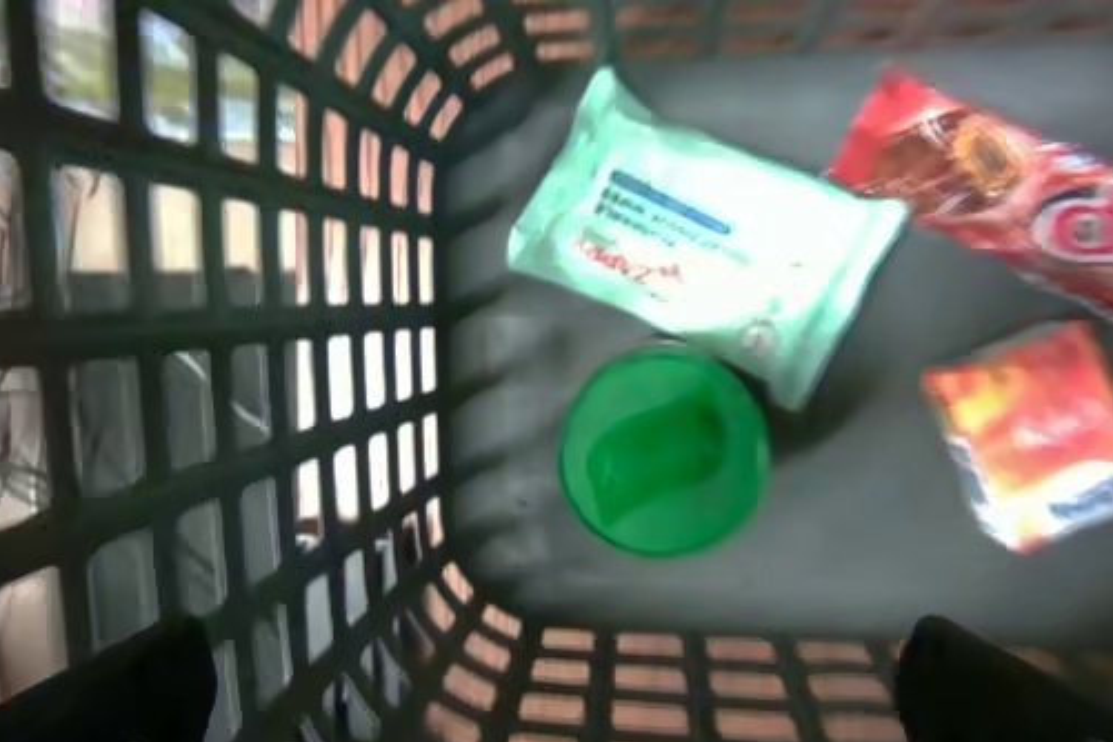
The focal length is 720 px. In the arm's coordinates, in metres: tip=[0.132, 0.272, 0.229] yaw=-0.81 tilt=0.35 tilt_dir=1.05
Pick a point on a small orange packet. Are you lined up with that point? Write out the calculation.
Small orange packet: at (1043, 429)
Going straight down, the gripper lands at: (591, 459)
Offset right in the image ≈ 0.161 m
Offset up in the image ≈ 0.005 m
Image right, in the arm's axes = (cos(yaw), sin(yaw)) = (cos(-0.81), sin(-0.81)) = (0.689, -0.724)
Image up, in the arm's axes = (-sin(yaw), cos(yaw)) = (0.724, 0.689)
Move = offset right × image right + offset up × image up = 0.161 × (0.689, -0.724) + 0.005 × (0.724, 0.689) = (0.115, -0.113) m
Goal = tip + move = (0.132, 0.272) + (0.115, -0.113) = (0.247, 0.159) m
Length of the move = √(0.115² + (-0.113)²) = 0.161 m
Lined up (within 0.02 m)? 0.161 ≥ 0.02, so no
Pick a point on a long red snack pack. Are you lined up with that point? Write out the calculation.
Long red snack pack: at (1058, 201)
Going straight down, the gripper lands at: (591, 459)
Offset right in the image ≈ 0.166 m
Offset up in the image ≈ 0.088 m
Image right, in the arm's axes = (cos(yaw), sin(yaw)) = (cos(-0.81), sin(-0.81)) = (0.689, -0.724)
Image up, in the arm's axes = (-sin(yaw), cos(yaw)) = (0.724, 0.689)
Move = offset right × image right + offset up × image up = 0.166 × (0.689, -0.724) + 0.088 × (0.724, 0.689) = (0.178, -0.060) m
Goal = tip + move = (0.132, 0.272) + (0.178, -0.060) = (0.310, 0.212) m
Length of the move = √(0.178² + (-0.060)²) = 0.188 m
Lined up (within 0.02 m)? 0.188 ≥ 0.02, so no
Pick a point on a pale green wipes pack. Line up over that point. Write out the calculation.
Pale green wipes pack: at (700, 225)
Going straight down, the gripper lands at: (591, 459)
Offset right in the image ≈ 0.036 m
Offset up in the image ≈ 0.077 m
Image right, in the arm's axes = (cos(yaw), sin(yaw)) = (cos(-0.81), sin(-0.81)) = (0.689, -0.724)
Image up, in the arm's axes = (-sin(yaw), cos(yaw)) = (0.724, 0.689)
Move = offset right × image right + offset up × image up = 0.036 × (0.689, -0.724) + 0.077 × (0.724, 0.689) = (0.081, 0.027) m
Goal = tip + move = (0.132, 0.272) + (0.081, 0.027) = (0.213, 0.299) m
Length of the move = √(0.081² + 0.027²) = 0.085 m
Lined up already (within 0.02 m)? 0.085 ≥ 0.02, so no
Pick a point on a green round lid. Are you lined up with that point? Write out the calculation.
Green round lid: at (665, 452)
Going straight down, the gripper lands at: (591, 459)
Offset right in the image ≈ 0.023 m
Offset up in the image ≈ 0.003 m
Image right, in the arm's axes = (cos(yaw), sin(yaw)) = (cos(-0.81), sin(-0.81)) = (0.689, -0.724)
Image up, in the arm's axes = (-sin(yaw), cos(yaw)) = (0.724, 0.689)
Move = offset right × image right + offset up × image up = 0.023 × (0.689, -0.724) + 0.003 × (0.724, 0.689) = (0.018, -0.015) m
Goal = tip + move = (0.132, 0.272) + (0.018, -0.015) = (0.150, 0.257) m
Length of the move = √(0.018² + (-0.015)²) = 0.023 m
Lined up (within 0.02 m)? 0.023 ≥ 0.02, so no
